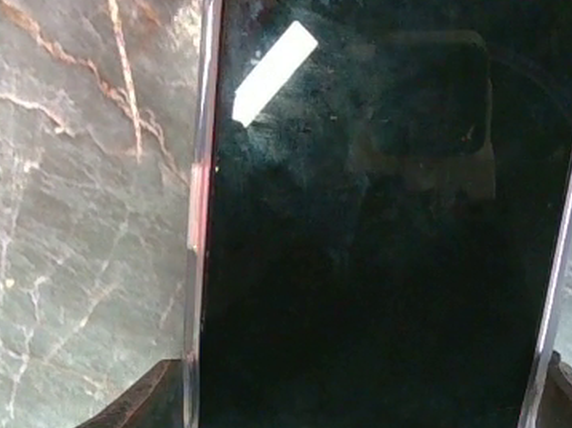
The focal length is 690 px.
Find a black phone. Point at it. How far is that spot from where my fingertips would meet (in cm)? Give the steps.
Where the fingertips would meet: at (369, 378), depth ≈ 14.9 cm
Black phone: at (403, 55), depth ≈ 12.7 cm
Ahead = object depth - fingertip depth = 12.7 - 14.9 = -2.2 cm
Right of the fingertips ≈ 0.6 cm
Down from the fingertips ≈ -6.2 cm
Distance = √(ahead² + right² + down²) = √((-2.2)² + 0.6² + (-6.2)²) = 6.6 cm
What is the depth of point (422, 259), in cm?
13.5
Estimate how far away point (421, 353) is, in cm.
13.9
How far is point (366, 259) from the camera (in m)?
0.135
